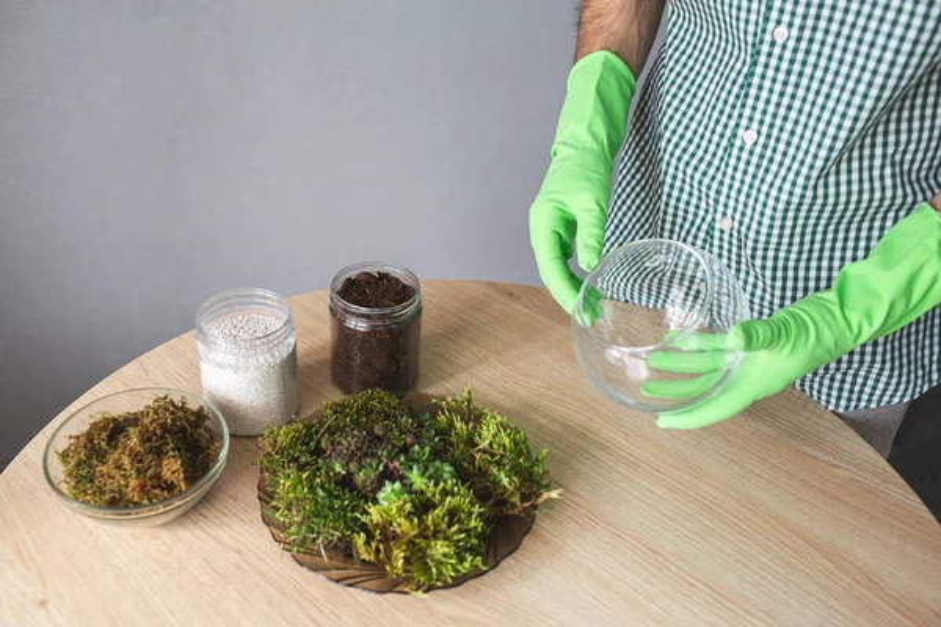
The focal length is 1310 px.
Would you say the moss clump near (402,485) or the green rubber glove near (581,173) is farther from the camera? the green rubber glove
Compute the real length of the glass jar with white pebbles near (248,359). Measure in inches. 4.5 inches
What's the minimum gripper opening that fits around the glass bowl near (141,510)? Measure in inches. 5.3 inches
